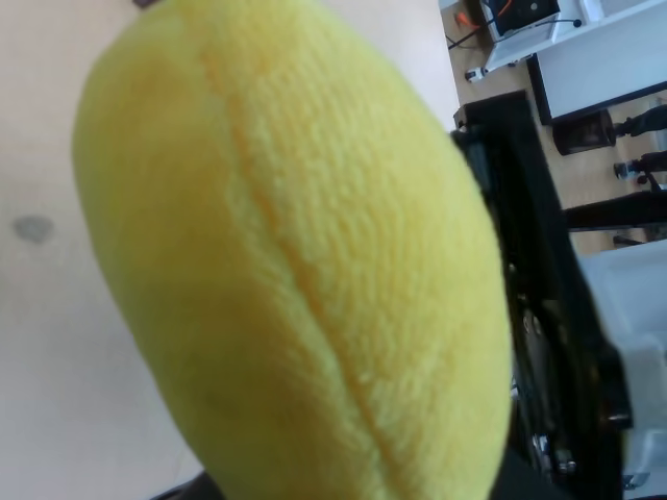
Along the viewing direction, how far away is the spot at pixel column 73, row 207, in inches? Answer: about 16 inches
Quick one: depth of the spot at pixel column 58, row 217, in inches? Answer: about 16 inches
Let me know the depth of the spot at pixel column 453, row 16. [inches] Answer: about 113 inches
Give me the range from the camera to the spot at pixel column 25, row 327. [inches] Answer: about 15 inches
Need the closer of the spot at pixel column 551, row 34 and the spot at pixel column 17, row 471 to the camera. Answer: the spot at pixel column 17, row 471
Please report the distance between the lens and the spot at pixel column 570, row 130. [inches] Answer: about 144 inches
